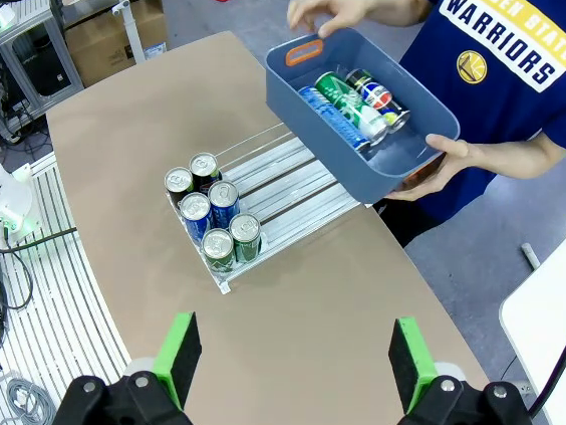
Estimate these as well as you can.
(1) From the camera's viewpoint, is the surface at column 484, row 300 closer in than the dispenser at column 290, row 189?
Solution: Nope
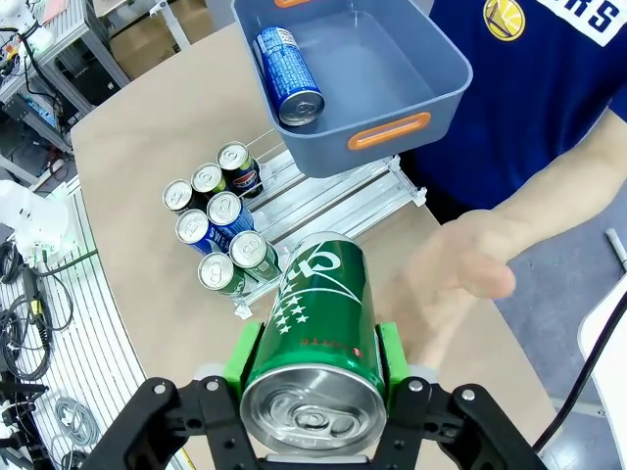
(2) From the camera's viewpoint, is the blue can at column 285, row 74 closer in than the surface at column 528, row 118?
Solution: Yep
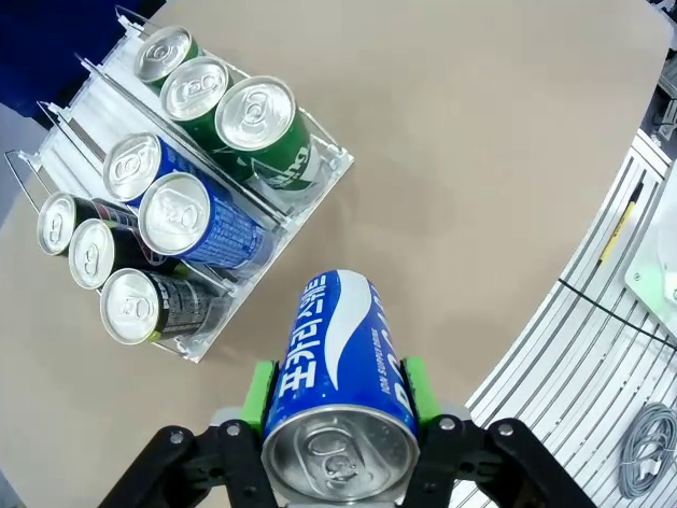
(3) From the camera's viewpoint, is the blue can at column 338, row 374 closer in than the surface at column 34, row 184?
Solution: Yep
